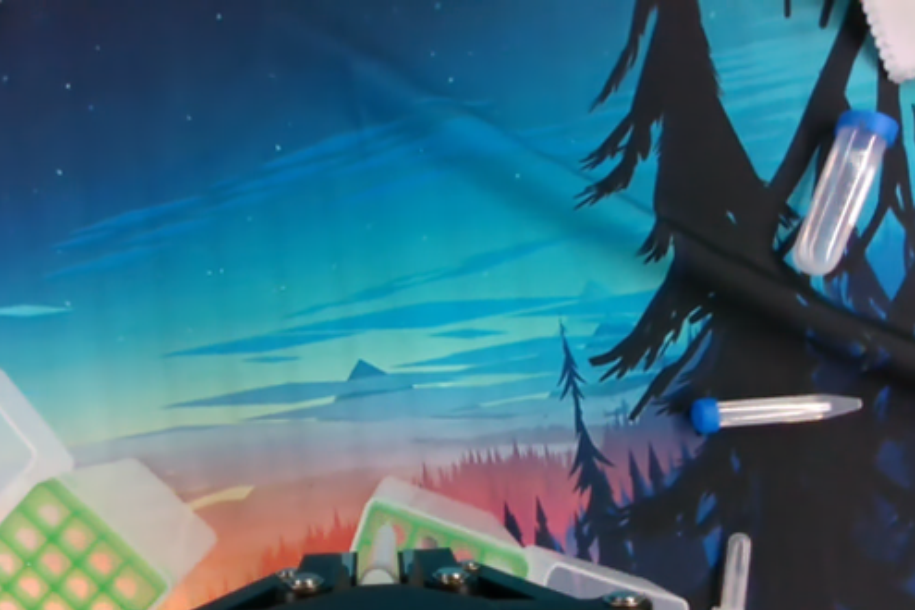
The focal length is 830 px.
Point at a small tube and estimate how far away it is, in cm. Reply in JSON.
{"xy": [866, 130], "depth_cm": 52.4}
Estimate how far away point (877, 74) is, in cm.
54.7
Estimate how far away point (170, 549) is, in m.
0.544
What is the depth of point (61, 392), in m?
0.559
